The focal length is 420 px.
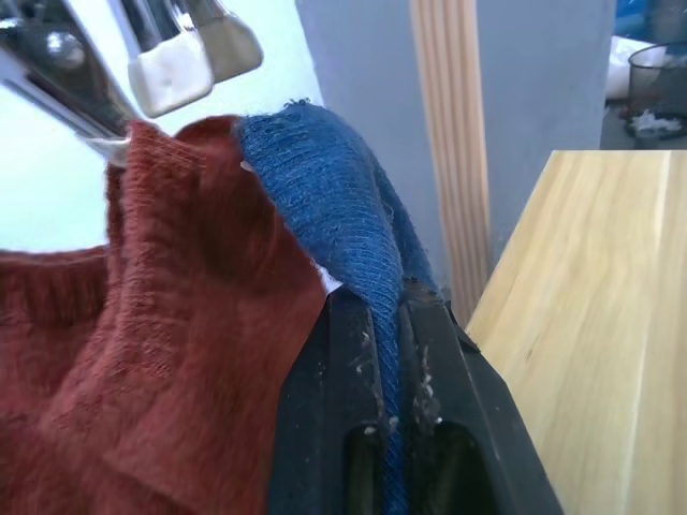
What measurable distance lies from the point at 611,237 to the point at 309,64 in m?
0.70

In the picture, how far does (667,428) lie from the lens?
213mm

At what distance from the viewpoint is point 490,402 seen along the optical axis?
0.06 meters

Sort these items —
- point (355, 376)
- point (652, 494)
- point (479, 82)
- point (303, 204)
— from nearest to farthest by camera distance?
point (355, 376)
point (303, 204)
point (652, 494)
point (479, 82)

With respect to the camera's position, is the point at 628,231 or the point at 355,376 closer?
the point at 355,376

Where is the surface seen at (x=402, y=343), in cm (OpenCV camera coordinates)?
(1.0, 1.6, 7.3)

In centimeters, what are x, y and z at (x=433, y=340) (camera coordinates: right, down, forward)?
(1.5, 1.4, 6.8)

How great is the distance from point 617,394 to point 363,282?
9.03 inches

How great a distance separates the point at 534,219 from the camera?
0.38 m

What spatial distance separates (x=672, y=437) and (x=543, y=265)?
0.487 feet

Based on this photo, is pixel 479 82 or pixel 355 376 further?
pixel 479 82

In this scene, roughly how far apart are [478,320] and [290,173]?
0.26 m

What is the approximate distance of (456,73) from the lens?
0.30 metres

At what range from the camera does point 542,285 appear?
1.035 ft

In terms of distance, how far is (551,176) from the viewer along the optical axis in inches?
16.50

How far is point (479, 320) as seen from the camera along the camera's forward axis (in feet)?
1.03

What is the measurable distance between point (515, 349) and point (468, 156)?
0.509ft

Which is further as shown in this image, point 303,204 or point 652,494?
point 652,494

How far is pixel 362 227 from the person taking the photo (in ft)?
0.27

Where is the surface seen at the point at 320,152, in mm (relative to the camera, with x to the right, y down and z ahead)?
(-4, -21, 91)

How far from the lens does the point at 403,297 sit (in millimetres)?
80

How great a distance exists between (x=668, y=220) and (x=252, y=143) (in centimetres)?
35.8

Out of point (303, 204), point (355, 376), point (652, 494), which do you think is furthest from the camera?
point (652, 494)
